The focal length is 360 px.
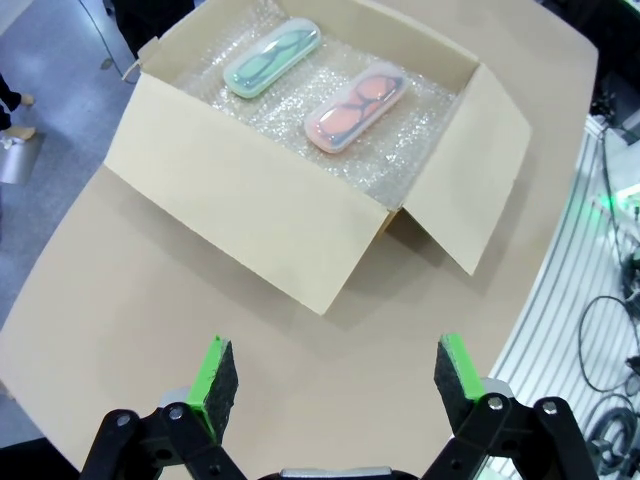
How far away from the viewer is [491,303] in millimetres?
419

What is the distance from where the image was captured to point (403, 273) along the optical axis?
425 millimetres

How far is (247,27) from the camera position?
491mm

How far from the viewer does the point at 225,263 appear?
0.421 m

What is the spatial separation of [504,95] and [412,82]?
136 millimetres

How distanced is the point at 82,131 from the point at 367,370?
1.891 meters

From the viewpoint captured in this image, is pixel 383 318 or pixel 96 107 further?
pixel 96 107

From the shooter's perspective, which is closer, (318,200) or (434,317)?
(318,200)

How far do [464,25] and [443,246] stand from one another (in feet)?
1.515

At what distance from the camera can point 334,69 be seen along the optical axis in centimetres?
48.3

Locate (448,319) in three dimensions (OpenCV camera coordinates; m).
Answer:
(0.156, 0.089, 0.414)

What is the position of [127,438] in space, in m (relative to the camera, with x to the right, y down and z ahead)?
(-0.055, 0.055, 0.082)

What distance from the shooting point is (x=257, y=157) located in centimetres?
35.2

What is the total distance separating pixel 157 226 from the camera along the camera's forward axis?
0.429m

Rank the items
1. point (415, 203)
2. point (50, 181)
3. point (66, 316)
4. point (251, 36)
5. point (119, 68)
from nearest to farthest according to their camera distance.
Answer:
point (415, 203) → point (66, 316) → point (251, 36) → point (50, 181) → point (119, 68)

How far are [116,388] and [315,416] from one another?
0.814 feet

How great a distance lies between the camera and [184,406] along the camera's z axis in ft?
0.325

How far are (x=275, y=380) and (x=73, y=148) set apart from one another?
1797mm

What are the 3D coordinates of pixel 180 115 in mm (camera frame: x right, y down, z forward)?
(-155, -144, 366)

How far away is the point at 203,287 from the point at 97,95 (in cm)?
183.6

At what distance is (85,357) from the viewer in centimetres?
38.3

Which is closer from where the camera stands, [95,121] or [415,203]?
[415,203]

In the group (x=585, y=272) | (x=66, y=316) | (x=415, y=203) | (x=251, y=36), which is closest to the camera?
(x=415, y=203)
